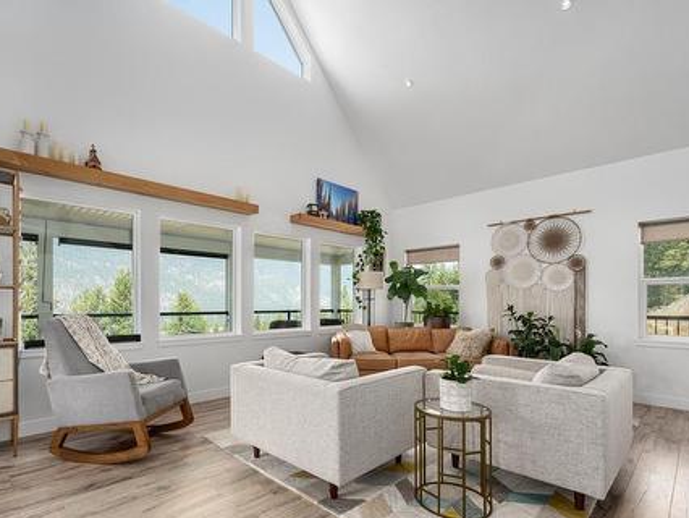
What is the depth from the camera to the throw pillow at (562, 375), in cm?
210.7
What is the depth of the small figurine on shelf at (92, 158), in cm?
336.9
